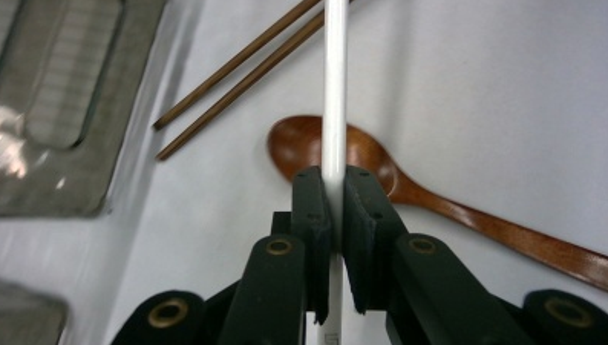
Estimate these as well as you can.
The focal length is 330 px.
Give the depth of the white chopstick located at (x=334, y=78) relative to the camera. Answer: Estimated at 3.7 in.
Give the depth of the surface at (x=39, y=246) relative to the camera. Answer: Estimated at 7.4 in.
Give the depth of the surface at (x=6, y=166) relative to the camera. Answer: Estimated at 5.0 in.
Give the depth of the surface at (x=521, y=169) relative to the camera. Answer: Estimated at 6.5 in.
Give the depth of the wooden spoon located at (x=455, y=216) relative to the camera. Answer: Estimated at 6.1 in.
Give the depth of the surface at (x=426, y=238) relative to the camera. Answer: Estimated at 2.8 in.
